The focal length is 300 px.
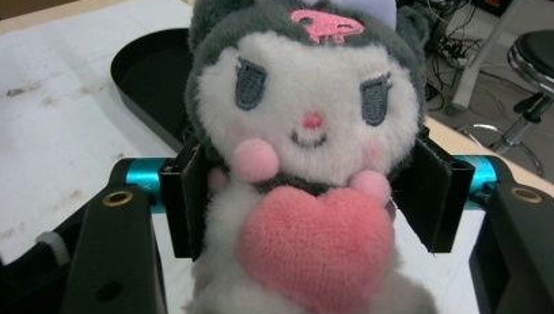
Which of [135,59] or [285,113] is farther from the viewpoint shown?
[135,59]

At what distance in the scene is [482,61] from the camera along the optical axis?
148.6 centimetres

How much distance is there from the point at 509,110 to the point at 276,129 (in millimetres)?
1812

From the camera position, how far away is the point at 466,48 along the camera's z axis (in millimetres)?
1702

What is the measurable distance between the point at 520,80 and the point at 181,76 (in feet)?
6.25

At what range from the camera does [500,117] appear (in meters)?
1.41

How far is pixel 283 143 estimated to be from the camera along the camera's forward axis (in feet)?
0.26

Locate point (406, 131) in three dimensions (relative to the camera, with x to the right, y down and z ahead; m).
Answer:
(0.036, -0.007, 0.083)

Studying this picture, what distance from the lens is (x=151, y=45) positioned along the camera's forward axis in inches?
15.35

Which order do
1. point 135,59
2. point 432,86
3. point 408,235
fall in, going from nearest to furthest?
point 408,235 < point 135,59 < point 432,86

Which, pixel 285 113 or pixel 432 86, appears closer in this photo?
pixel 285 113

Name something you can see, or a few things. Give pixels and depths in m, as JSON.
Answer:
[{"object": "plush toy", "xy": [307, 148], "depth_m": 0.078}, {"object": "black oval tray", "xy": [145, 82], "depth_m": 0.364}]

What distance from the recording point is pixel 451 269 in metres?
0.24

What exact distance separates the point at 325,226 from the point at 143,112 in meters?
0.28

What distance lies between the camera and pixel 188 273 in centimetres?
22.4

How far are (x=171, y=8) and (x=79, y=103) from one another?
0.838 feet

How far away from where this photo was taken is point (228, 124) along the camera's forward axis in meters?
0.08

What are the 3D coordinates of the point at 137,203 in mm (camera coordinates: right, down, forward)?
(-32, 11, 68)
